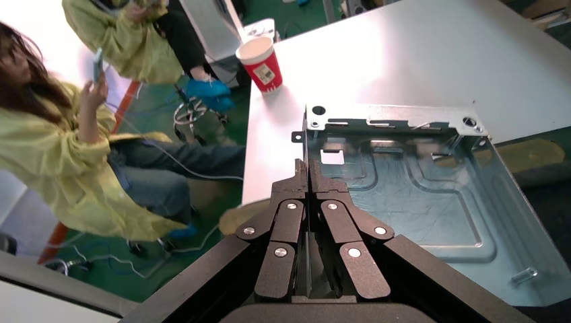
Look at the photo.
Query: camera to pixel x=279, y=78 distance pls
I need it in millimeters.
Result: 670 mm
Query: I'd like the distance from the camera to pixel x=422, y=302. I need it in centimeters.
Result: 8.3 cm
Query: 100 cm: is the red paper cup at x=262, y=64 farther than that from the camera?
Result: no
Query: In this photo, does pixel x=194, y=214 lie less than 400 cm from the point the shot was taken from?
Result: yes
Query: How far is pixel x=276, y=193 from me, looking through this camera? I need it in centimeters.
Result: 12.5 cm
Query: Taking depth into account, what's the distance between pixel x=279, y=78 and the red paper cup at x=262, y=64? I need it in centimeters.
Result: 6.5 cm
